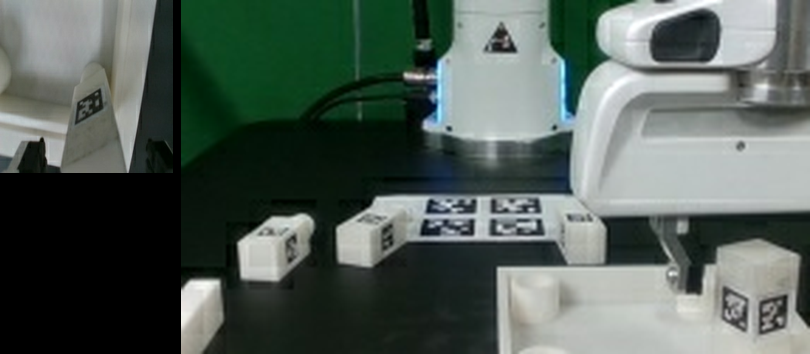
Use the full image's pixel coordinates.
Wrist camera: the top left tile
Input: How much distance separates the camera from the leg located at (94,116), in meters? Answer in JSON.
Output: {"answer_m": 0.077}
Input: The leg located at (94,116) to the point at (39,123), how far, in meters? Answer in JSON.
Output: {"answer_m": 0.080}
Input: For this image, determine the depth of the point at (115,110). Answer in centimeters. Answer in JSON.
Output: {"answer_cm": 12.5}
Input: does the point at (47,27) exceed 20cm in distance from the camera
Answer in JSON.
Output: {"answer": false}
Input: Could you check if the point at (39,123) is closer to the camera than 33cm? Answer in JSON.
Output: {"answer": true}
